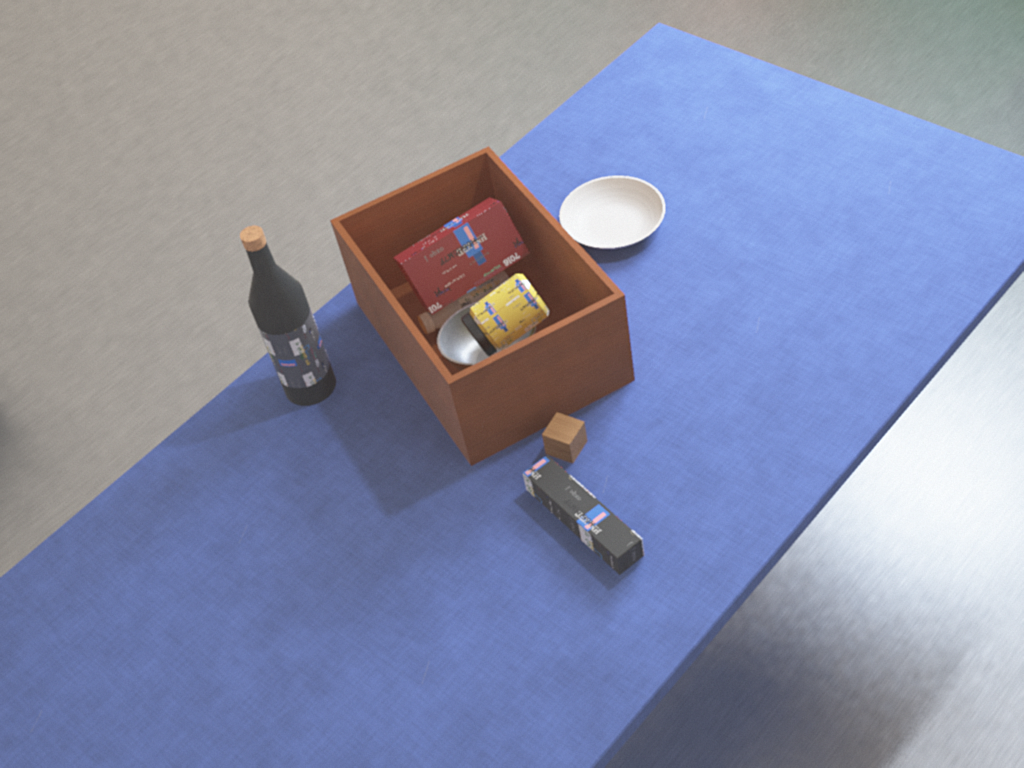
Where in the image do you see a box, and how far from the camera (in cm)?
(584, 514), 171.8 cm

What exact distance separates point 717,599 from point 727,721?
645 millimetres

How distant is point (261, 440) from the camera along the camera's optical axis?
75.91 inches

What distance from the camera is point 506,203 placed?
203.1cm

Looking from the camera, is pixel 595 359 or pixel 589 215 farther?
pixel 589 215

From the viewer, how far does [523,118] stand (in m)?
3.33

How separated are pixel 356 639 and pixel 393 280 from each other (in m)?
0.61

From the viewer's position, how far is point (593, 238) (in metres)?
2.09

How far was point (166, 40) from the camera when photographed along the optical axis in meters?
3.78

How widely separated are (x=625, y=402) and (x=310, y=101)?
190.5 centimetres

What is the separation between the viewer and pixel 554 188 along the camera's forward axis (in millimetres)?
2189

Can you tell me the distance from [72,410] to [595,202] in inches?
53.06

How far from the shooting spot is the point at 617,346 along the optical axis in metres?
1.83

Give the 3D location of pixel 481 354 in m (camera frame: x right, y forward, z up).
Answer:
(-0.043, 1.916, 0.041)

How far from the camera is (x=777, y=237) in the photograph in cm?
204.4

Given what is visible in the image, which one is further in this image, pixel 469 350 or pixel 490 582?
pixel 469 350

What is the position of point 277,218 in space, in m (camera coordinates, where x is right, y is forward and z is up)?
(-0.550, 3.214, 0.388)

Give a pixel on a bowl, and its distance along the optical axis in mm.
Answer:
[612, 212], 2126 mm

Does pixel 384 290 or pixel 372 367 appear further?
pixel 372 367
